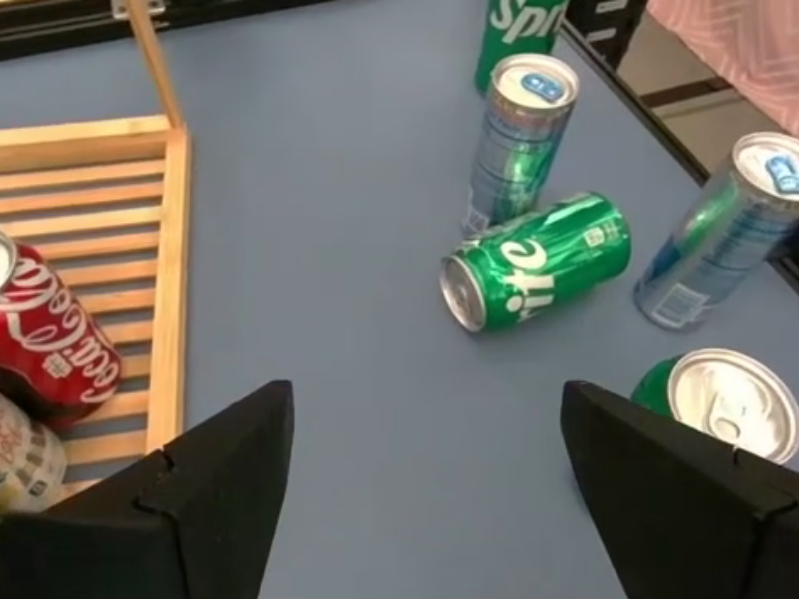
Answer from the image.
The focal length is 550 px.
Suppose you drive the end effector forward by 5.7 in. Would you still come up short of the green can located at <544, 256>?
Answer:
yes
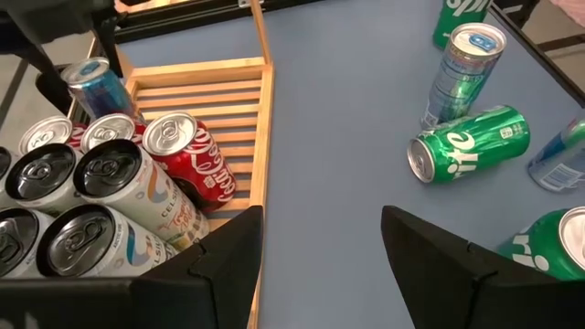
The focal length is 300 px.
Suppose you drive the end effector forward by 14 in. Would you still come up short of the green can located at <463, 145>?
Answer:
no
